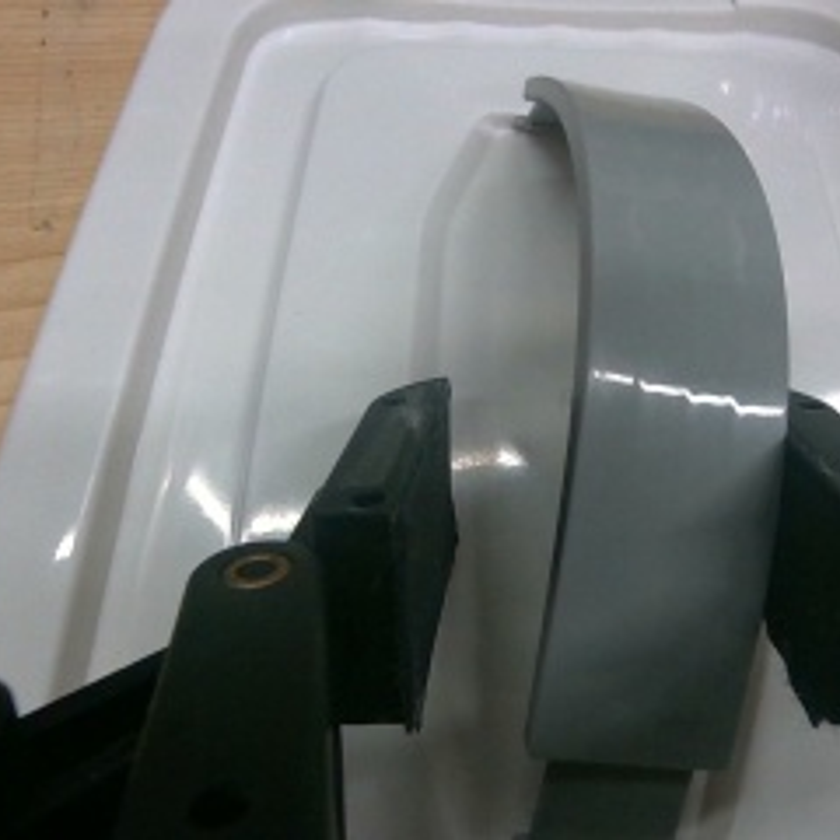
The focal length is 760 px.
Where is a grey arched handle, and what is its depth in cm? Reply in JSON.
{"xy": [666, 523], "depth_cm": 8.1}
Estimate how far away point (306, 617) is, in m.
0.063
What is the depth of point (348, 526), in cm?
7.4
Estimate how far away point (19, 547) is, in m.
0.116
